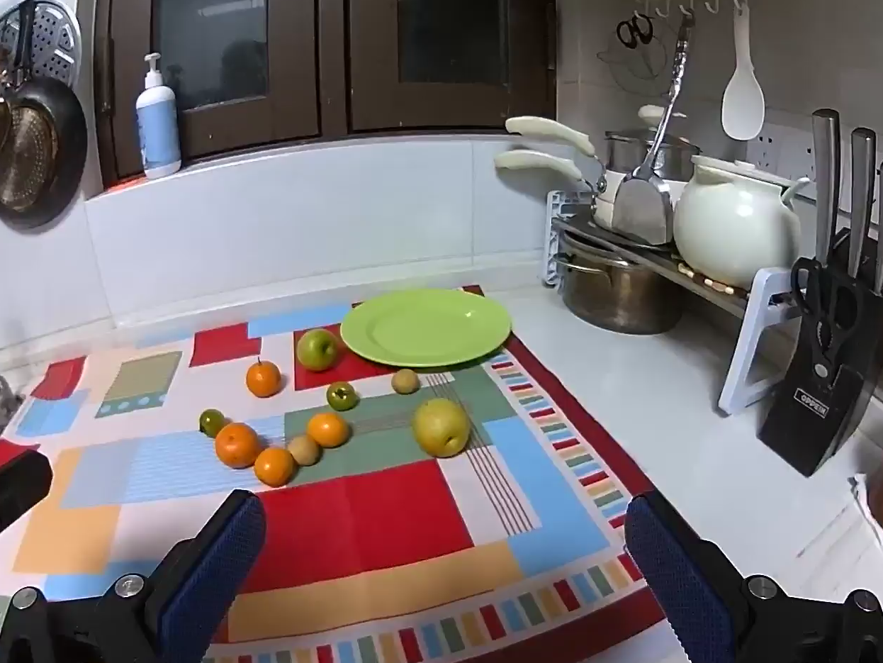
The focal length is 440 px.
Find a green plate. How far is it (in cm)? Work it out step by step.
Pixel: (437, 327)
Endpoints: (340, 328), (510, 328)
Apparent size = 510 - 340 = 170 px
True size ≈ 21.9 cm
Depth = focal length · true size / apparent size = 440 · 21.9 / 170 = 56.7 cm
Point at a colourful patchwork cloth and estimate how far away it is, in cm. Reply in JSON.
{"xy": [409, 586], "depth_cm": 26.5}
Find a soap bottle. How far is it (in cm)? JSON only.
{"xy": [157, 125], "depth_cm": 43.6}
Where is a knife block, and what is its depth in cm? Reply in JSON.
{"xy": [811, 417], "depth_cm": 31.0}
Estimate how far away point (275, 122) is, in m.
0.55
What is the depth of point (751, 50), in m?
0.37
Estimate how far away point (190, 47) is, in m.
0.44
